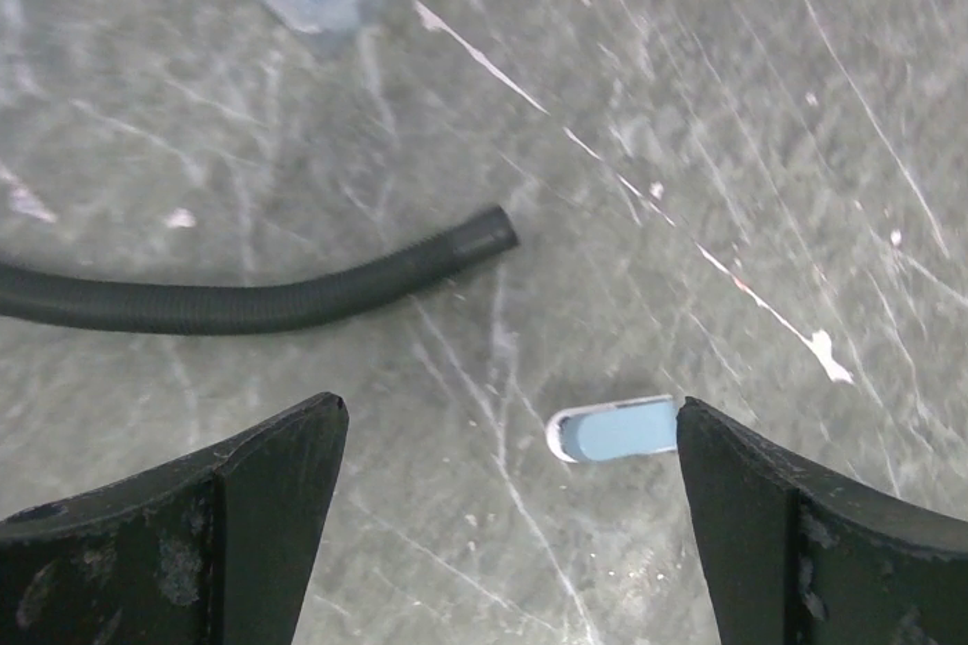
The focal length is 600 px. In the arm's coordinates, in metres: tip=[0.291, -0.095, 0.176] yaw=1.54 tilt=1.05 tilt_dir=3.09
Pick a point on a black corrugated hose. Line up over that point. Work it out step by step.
Black corrugated hose: at (11, 290)
Spot straight below the gripper: (508, 419)
Gap right in the picture: about -0.240 m
Gap up in the picture: about 0.056 m
Picture right, in the arm's axes = (cos(yaw), sin(yaw)) = (cos(1.54), sin(1.54)) = (0.031, 1.000)
Picture up, in the arm's axes = (-sin(yaw), cos(yaw)) = (-1.000, 0.031)
Move = gap right * picture right + gap up * picture up = -0.240 * (0.031, 1.000) + 0.056 * (-1.000, 0.031) = (-0.063, -0.238) m
Target = tip + move = (0.291, -0.095) + (-0.063, -0.238) = (0.228, -0.333) m
Length of the move = sqrt((-0.063)^2 + (-0.238)^2) = 0.246 m
Already lined up (within 0.02 m)? 0.246 >= 0.02, so no
